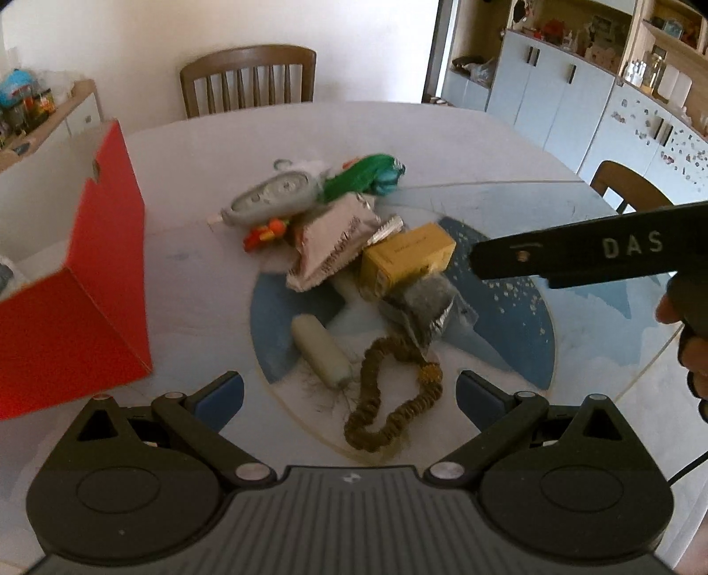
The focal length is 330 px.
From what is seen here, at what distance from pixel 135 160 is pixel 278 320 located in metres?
0.35

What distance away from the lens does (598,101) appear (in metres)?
1.30

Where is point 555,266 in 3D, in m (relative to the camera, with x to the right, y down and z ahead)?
(0.077, -0.011, 0.107)

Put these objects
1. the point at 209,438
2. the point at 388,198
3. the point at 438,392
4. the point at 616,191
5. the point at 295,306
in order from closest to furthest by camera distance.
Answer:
the point at 209,438, the point at 438,392, the point at 295,306, the point at 388,198, the point at 616,191

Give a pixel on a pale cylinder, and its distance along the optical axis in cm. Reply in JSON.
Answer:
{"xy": [322, 354], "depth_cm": 18.8}

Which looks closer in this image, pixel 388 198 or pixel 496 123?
pixel 388 198

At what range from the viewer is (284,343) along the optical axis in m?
0.21

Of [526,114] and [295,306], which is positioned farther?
[526,114]

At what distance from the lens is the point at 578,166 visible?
5.396ft

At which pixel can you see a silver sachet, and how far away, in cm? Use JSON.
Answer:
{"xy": [332, 241], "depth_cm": 22.9}

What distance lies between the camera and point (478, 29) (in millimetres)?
2127

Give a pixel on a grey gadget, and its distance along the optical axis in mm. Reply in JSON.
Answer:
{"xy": [270, 197], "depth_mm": 261}

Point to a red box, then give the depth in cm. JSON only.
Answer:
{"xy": [102, 266], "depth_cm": 14.7}

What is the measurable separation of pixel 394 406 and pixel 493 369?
77mm

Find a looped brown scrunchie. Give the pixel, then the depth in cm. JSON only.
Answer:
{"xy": [390, 398], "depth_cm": 19.5}

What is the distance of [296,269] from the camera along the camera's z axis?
0.769 feet

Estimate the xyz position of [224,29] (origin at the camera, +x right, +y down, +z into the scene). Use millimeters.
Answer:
(-411, -864, 760)

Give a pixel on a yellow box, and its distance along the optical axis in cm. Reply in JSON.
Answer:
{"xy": [405, 259], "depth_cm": 22.8}

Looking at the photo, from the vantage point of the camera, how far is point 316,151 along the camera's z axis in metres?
0.38

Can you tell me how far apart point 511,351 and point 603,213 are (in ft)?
1.16

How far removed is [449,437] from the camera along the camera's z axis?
0.591ft

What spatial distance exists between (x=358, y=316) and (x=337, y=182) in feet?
0.41

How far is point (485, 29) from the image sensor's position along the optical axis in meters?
2.10
